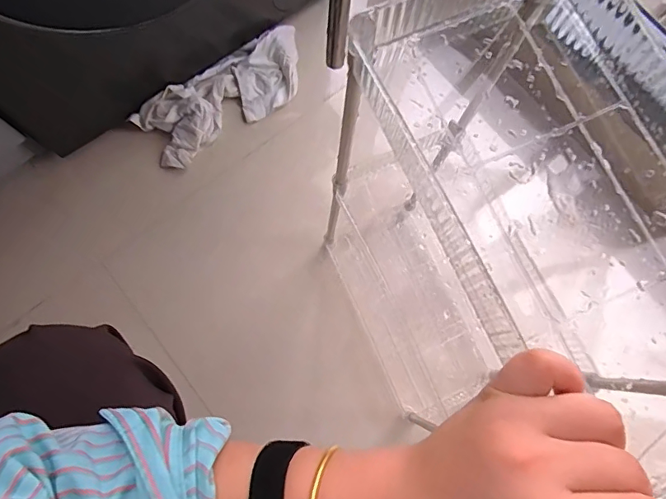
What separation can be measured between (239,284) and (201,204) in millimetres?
155

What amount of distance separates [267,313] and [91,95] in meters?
0.46

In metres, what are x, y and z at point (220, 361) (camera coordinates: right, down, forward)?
(-0.190, 0.189, 0.783)

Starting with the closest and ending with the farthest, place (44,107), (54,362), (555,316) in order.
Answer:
(555,316) → (54,362) → (44,107)

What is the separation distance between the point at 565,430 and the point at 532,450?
0.92 inches

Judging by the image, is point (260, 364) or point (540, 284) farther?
point (260, 364)

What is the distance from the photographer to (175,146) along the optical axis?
82.4 centimetres

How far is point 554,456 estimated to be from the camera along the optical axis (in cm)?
20.6

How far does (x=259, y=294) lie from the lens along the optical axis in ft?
2.66

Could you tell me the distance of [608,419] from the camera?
0.22m

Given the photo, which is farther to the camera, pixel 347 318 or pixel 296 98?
pixel 296 98

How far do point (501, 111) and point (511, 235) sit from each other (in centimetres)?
8.5

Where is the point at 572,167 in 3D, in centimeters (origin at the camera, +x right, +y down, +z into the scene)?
(15.6, -5.4, 31.1)

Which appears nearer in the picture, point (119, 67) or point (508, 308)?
point (508, 308)

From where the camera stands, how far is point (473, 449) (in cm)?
22.5

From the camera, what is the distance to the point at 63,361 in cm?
41.4

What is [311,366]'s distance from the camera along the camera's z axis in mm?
778

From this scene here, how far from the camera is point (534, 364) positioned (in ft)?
0.75

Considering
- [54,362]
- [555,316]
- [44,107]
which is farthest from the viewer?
[44,107]

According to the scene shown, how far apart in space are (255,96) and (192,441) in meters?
0.71

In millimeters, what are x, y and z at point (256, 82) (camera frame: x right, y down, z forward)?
(-140, -304, 859)

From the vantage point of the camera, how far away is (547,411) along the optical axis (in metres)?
0.22

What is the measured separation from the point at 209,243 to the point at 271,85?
311mm
